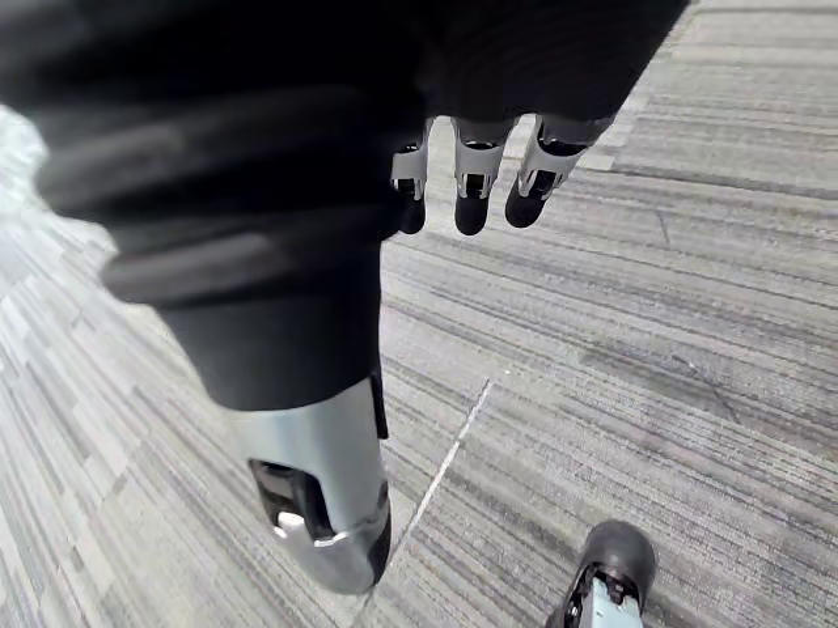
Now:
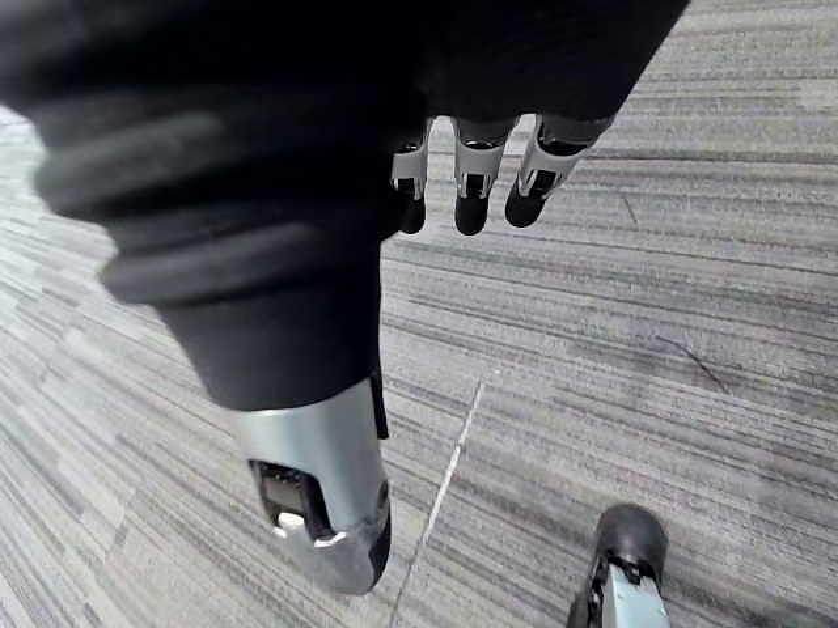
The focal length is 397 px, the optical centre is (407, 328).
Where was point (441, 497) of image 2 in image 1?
[433, 489]
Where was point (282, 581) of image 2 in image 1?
[264, 551]
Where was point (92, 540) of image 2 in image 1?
[91, 485]
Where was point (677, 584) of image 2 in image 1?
[661, 612]
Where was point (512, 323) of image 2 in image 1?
[529, 326]
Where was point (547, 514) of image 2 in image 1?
[537, 521]
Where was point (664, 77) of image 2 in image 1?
[716, 104]
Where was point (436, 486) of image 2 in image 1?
[430, 477]
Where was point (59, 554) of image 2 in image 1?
[58, 493]
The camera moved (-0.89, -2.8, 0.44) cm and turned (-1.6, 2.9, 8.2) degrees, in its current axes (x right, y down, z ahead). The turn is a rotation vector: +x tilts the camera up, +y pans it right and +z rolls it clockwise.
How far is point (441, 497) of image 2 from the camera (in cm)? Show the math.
In image 1: (433, 489)
Lens distortion: small
Corrected for the turn = (433, 489) rotated by (1.6, -2.9, -8.2) degrees = (434, 472)
Shift in y = 472 - 497 = -25 px
Pixels from centre = 472 - 328 = 144 px
Depth = (focal length * move down - pixels from centre * move ahead) / shift = (397 * (-2.8) - 144 * 0.44) / (-25) = (-1111.6 - 63.36) / (-25) = -1174.96 / (-25) = 47.0 cm
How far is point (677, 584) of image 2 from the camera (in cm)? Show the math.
In image 1: (661, 612)
Lens distortion: small
Corrected for the turn = (661, 612) rotated by (1.6, -2.9, -8.2) degrees = (664, 551)
Shift in y = 551 - 584 = -33 px
Pixels from centre = 551 - 328 = 223 px
Depth = (focal length * move down - pixels from centre * move ahead) / shift = (397 * (-2.8) - 223 * 0.44) / (-33) = (-1111.6 - 98.12) / (-33) = -1209.72 / (-33) = 36.7 cm
